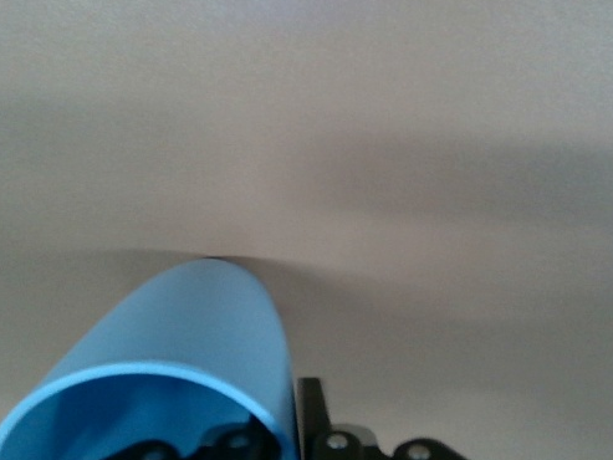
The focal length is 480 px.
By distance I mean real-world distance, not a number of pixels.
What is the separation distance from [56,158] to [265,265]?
9.6cm

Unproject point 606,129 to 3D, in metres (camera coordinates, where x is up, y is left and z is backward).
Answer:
(0.040, -0.118, -0.183)

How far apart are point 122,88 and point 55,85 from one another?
2.6 cm

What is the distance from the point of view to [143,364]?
117mm

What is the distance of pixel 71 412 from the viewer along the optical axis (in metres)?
0.154

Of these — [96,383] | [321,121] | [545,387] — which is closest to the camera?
[96,383]

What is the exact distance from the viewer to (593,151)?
0.187 metres

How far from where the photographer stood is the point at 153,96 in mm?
190

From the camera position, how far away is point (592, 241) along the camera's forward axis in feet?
0.654

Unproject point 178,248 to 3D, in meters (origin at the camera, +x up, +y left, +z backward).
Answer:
(-0.008, 0.055, -0.211)

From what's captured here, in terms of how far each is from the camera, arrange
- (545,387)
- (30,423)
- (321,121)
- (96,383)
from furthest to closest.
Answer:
(545,387), (321,121), (96,383), (30,423)

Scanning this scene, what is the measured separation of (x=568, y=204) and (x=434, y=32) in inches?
3.53

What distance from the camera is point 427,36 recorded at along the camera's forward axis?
0.176 m

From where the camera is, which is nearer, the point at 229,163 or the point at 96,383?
the point at 96,383

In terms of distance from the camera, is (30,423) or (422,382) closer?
(30,423)

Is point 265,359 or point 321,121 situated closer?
point 265,359

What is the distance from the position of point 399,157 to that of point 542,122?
0.188ft

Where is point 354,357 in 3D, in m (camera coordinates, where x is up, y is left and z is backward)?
(-0.060, -0.023, -0.225)

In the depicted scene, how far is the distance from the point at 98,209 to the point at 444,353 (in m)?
0.167

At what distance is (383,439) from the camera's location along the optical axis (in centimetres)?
24.1

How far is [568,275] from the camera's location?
20.5 centimetres

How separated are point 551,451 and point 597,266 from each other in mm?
104

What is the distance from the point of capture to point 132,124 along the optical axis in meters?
0.194
